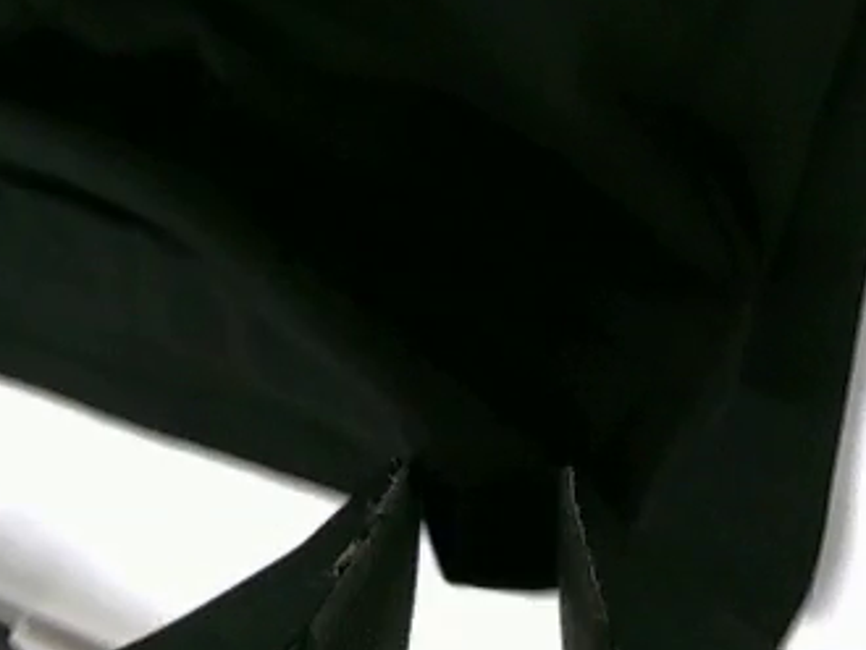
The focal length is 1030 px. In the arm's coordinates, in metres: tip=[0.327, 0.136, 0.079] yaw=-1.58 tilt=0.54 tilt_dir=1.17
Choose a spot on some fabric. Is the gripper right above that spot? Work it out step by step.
Fabric: at (326, 106)
Going straight down, the gripper lands at: (651, 282)
Error right in the image ≈ -0.069 m
Error up in the image ≈ 0.020 m
Image right, in the arm's axes = (cos(yaw), sin(yaw)) = (cos(-1.58), sin(-1.58)) = (-0.009, -1.000)
Image up, in the arm's axes = (-sin(yaw), cos(yaw)) = (1.000, -0.009)
Move = error right · image right + error up · image up = -0.069 · (-0.009, -1.000) + 0.020 · (1.000, -0.009) = (0.021, 0.069) m
New position = tip + move = (0.327, 0.136) + (0.021, 0.069) = (0.348, 0.205) m
Distance to move = √(0.021² + 0.069²) = 0.072 m
Lined up (within 0.02 m)? 0.072 ≥ 0.02, so no
